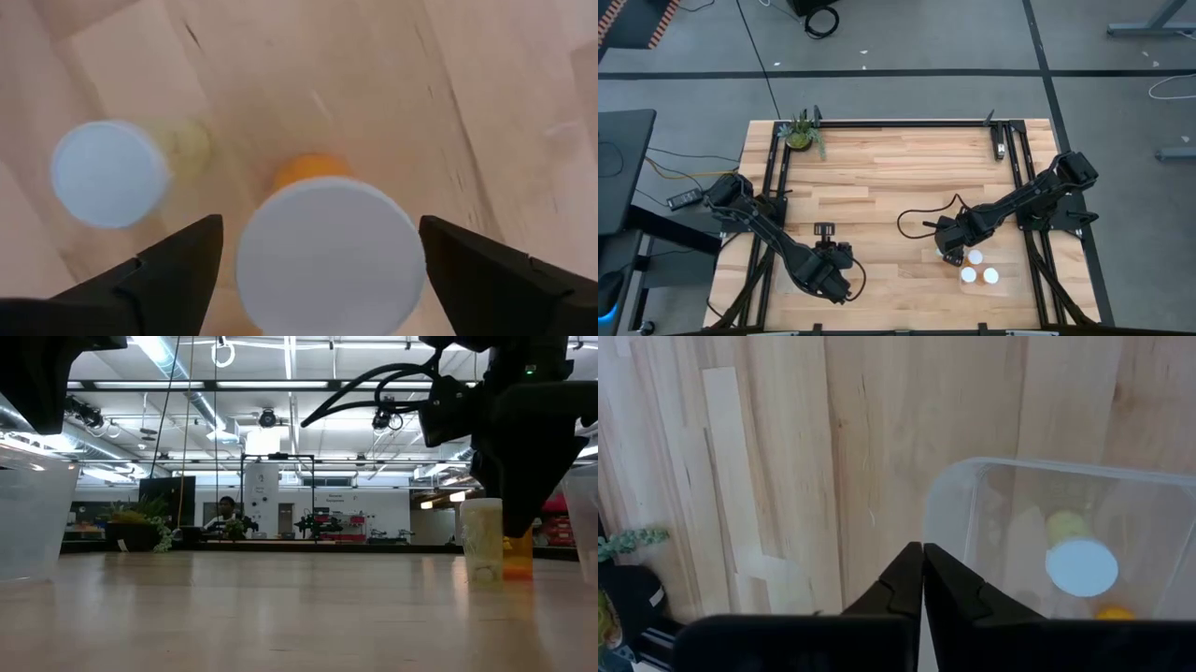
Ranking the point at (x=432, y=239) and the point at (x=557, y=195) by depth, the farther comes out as the point at (x=557, y=195).
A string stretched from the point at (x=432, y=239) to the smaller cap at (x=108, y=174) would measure 0.090m.
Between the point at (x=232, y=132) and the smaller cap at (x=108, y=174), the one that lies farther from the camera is the point at (x=232, y=132).
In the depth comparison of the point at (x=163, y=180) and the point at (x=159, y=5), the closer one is the point at (x=163, y=180).
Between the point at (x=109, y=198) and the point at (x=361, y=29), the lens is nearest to the point at (x=109, y=198).
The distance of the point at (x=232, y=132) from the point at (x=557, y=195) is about 0.144m.
